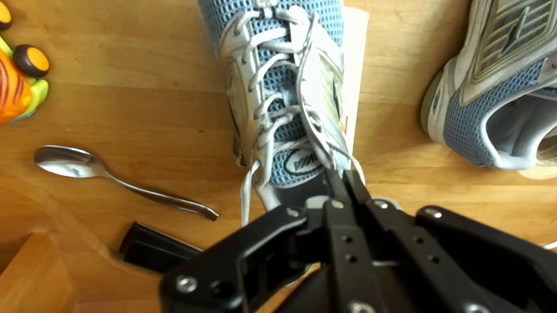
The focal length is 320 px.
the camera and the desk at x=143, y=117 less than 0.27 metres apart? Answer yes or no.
no
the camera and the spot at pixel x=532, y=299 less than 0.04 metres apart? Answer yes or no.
no
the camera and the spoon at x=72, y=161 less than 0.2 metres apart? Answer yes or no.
no
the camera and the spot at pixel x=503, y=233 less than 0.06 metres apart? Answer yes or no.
no
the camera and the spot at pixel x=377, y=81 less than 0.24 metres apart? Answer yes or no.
no
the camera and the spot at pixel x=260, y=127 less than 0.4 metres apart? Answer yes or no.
yes
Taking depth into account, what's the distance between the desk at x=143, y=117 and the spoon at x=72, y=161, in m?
0.089
